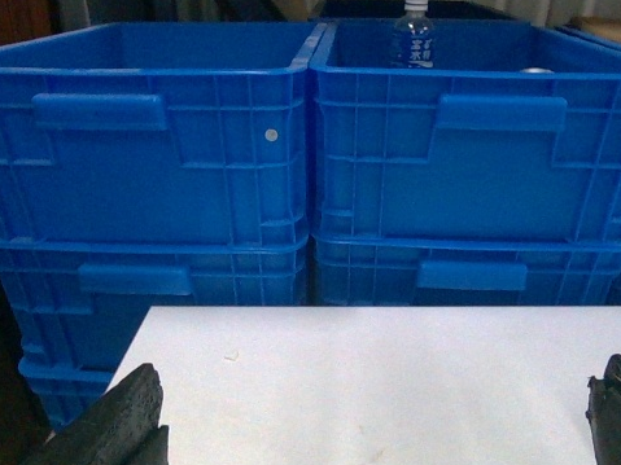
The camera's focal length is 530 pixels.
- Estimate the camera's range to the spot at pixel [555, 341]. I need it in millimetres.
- 445 mm.
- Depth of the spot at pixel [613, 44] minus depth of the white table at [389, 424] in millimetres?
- 224 mm.
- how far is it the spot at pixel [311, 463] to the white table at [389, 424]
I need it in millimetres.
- 65 mm.
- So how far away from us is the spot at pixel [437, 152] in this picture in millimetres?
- 459 mm.
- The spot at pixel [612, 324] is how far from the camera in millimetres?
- 463 mm.
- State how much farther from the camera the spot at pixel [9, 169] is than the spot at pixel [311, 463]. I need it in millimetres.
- 125 mm.
